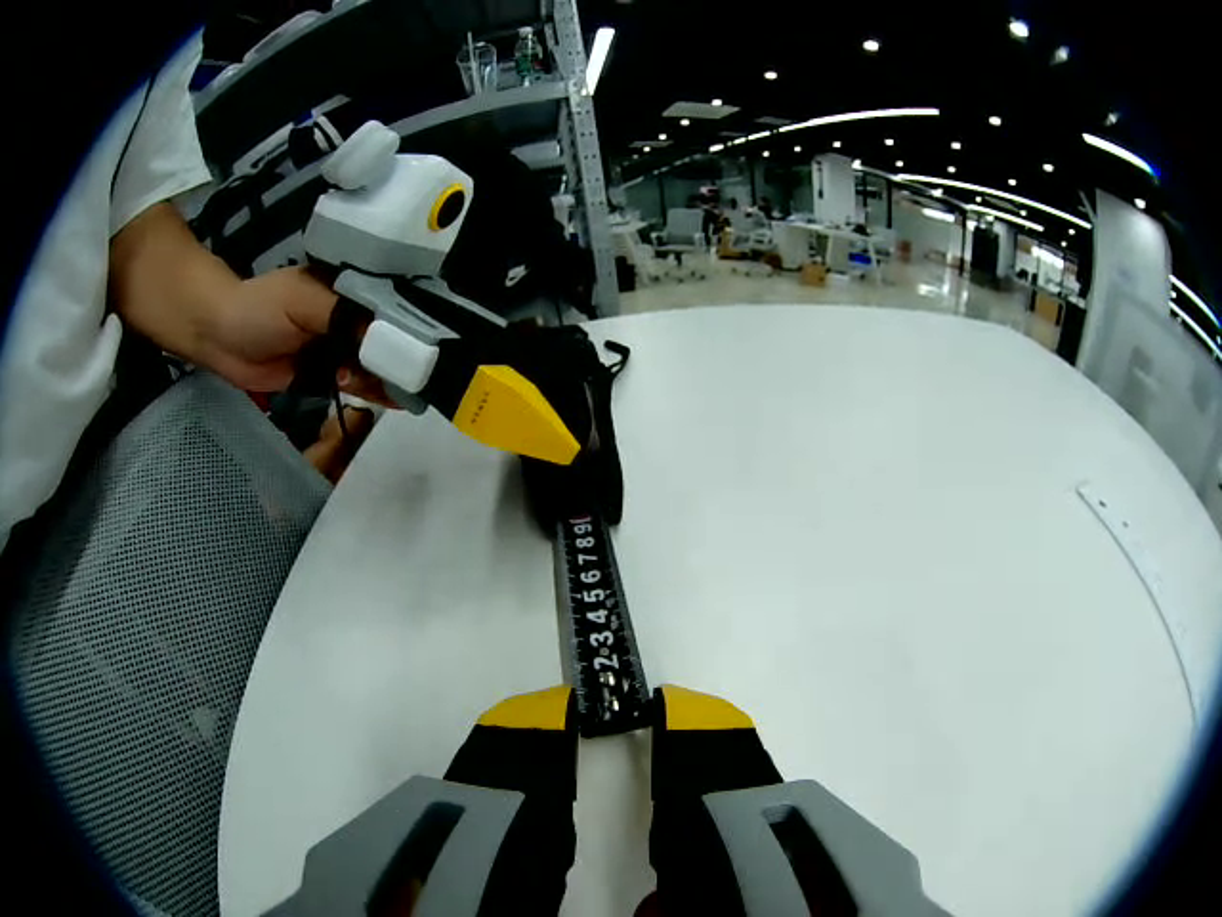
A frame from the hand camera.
[INFO] required jaw opening for the tape measure (cm): 2.5
[INFO] the tape measure camera depth (cm): 11.6
